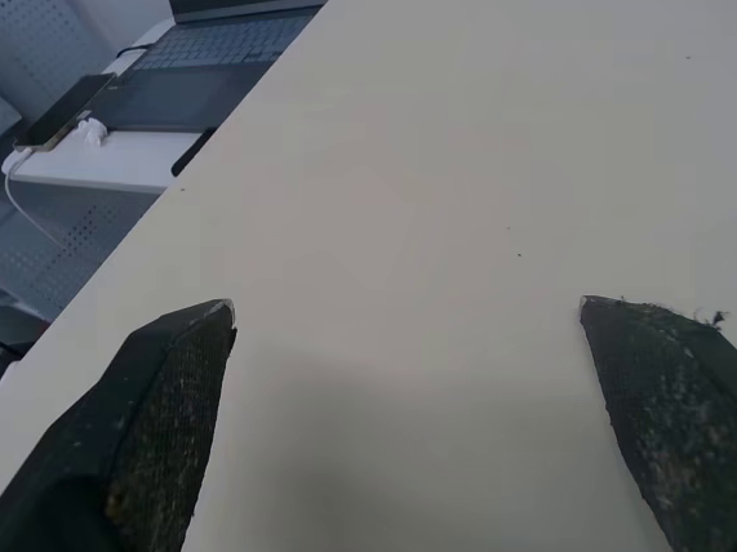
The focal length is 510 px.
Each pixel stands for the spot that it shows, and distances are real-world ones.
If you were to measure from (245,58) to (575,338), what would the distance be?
2.052 feet

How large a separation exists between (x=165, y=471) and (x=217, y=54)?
70.6 cm

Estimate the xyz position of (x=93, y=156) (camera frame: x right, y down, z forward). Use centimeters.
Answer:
(-33.6, -14.6, 61.3)

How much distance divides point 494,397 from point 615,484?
2.6cm

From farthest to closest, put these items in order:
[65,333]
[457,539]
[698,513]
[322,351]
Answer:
[65,333]
[322,351]
[457,539]
[698,513]

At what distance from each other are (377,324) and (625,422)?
0.060 meters

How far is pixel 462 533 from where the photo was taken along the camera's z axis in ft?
0.292

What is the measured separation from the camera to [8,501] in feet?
0.183

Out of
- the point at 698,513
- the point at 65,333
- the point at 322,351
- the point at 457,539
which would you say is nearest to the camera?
the point at 698,513

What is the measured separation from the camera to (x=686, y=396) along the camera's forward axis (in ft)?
0.228

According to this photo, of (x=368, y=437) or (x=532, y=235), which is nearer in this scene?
(x=368, y=437)

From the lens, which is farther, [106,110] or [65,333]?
[106,110]

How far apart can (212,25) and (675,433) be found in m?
0.817

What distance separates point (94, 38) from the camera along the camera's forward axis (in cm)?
95.3

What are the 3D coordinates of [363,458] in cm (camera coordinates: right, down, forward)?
(-0.1, 3.6, 10.1)

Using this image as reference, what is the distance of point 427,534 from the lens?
90 millimetres

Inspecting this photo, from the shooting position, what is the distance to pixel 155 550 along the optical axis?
6.4 cm

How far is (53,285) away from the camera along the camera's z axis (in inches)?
36.63

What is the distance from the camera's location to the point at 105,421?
0.199ft

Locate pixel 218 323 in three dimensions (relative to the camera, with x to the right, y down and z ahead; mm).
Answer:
(-27, 9, 93)

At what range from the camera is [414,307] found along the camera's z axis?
12.7cm

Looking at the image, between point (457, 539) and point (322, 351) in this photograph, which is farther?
point (322, 351)

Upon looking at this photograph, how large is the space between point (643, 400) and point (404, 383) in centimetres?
4.9
